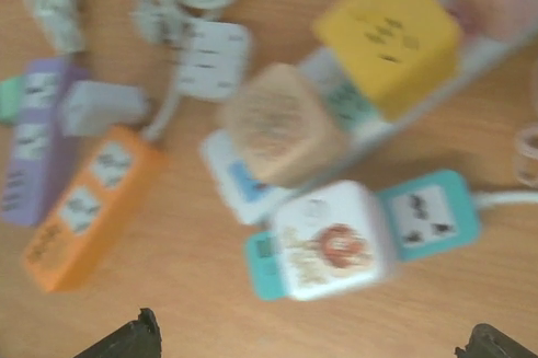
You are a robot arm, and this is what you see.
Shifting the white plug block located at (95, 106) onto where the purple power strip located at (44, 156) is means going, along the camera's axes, 3 inches to the left, 1 inch down and 2 inches forward.
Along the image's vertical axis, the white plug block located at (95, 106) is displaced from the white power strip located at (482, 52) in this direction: down.
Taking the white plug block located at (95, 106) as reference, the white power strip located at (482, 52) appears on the right side in the photo.
